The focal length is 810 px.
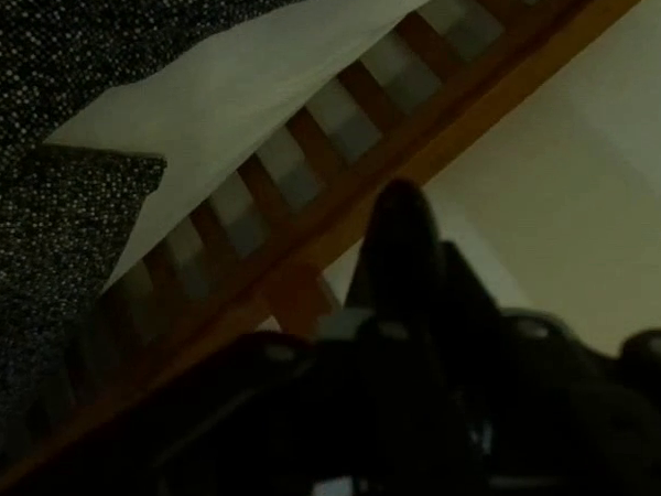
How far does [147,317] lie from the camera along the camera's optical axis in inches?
46.08

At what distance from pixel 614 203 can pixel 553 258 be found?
9.7cm

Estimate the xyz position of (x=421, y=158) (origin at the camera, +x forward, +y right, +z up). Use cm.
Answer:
(100.6, 11.0, 11.1)

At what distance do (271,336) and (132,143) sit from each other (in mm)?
846

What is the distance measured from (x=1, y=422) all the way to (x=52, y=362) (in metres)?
0.107

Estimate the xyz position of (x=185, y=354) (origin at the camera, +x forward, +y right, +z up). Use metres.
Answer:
(1.110, -0.201, -0.146)

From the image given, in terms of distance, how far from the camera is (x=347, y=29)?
3.112 ft

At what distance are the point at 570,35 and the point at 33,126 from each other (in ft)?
2.031

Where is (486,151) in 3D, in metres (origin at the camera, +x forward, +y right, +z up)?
(1.098, 0.206, 0.130)

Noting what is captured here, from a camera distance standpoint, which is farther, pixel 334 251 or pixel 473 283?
pixel 334 251

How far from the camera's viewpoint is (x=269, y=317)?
1.100 meters

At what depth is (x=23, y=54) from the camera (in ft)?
2.213

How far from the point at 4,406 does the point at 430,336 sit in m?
0.968

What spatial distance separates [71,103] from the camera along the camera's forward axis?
0.724 metres

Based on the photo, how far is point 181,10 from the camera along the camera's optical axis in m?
0.737

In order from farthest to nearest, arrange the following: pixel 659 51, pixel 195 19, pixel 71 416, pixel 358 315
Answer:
pixel 71 416, pixel 659 51, pixel 195 19, pixel 358 315

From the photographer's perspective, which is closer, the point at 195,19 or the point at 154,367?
the point at 195,19

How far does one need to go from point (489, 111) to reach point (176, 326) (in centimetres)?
50.8

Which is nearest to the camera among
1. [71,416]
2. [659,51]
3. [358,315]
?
[358,315]

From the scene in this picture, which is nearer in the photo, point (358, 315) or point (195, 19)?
point (358, 315)

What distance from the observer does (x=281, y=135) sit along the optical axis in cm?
111.6

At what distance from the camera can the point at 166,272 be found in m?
1.171

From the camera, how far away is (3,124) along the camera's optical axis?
0.684 meters
